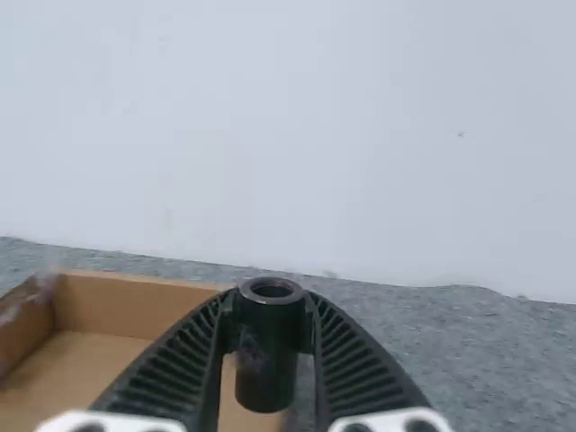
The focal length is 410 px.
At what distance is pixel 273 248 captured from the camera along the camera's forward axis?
49.9 cm

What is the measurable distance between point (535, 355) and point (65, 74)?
572 mm

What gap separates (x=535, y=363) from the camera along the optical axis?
39.8 centimetres

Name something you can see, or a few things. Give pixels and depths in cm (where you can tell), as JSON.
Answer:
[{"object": "dark sleeve", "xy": [265, 361], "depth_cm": 11.9}, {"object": "cardboard box", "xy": [109, 301]}]

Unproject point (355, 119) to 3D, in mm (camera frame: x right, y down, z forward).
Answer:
(75, -97, 423)

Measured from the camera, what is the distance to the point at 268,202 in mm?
469

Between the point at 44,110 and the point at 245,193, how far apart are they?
9.78 inches

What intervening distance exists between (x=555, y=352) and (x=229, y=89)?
42.7cm

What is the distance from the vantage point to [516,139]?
0.417m

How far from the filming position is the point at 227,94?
1.417ft

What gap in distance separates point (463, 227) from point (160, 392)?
0.437 metres

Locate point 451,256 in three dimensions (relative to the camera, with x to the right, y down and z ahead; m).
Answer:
(0.194, 0.052, 0.474)

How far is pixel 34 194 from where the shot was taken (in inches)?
20.41

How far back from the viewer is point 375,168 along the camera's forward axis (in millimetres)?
439

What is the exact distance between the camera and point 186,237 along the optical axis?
1.667 ft
